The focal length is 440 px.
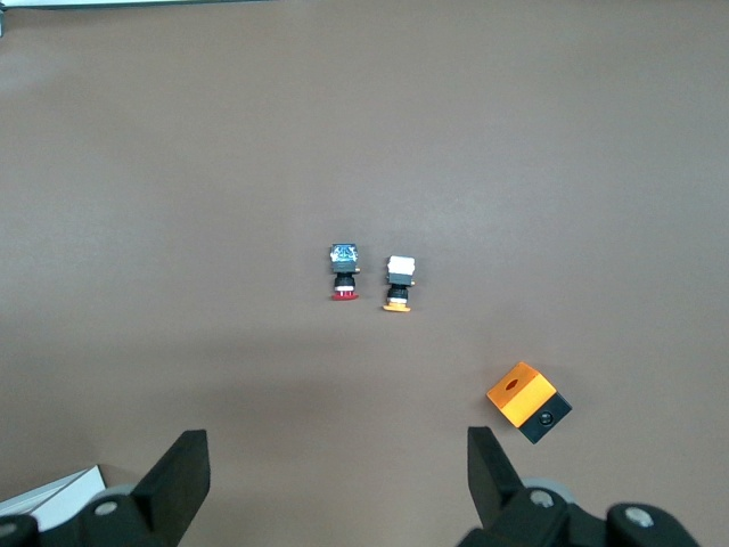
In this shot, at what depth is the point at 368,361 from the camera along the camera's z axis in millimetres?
646

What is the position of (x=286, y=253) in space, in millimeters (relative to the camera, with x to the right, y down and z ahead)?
(-117, -32, 643)

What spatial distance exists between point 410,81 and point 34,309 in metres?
0.646

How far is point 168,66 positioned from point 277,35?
0.543 ft

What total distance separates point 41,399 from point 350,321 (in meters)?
0.474

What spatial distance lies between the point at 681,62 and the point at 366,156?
0.474m

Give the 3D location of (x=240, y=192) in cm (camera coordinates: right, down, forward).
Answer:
(-18.4, -12.1, 64.1)

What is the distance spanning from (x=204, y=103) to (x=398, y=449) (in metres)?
0.581

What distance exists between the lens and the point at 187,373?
0.648 meters

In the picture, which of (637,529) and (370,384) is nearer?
(637,529)

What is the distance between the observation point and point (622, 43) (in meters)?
0.629

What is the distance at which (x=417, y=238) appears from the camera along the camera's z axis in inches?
25.24

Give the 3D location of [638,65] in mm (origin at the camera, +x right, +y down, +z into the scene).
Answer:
(391, -303, 630)

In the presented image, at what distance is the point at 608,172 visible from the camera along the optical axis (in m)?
0.636

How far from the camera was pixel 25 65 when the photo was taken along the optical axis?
638 mm

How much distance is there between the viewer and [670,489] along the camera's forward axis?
2.125 feet

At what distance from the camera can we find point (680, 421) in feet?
2.114

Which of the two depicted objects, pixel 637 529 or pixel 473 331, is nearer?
pixel 637 529

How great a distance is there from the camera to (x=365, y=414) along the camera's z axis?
2.126ft

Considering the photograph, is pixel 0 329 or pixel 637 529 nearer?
pixel 637 529

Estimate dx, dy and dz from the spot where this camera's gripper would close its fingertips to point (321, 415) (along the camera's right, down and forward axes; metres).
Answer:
(-0.056, 0.146, 0.484)

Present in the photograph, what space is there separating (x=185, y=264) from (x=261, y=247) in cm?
11.5

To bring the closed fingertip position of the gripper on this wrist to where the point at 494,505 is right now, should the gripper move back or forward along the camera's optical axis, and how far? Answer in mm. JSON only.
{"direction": "back", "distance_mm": 46}

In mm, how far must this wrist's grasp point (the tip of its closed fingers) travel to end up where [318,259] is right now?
490

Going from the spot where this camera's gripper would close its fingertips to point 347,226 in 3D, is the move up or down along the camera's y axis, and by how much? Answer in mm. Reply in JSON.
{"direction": "up", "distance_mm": 131}
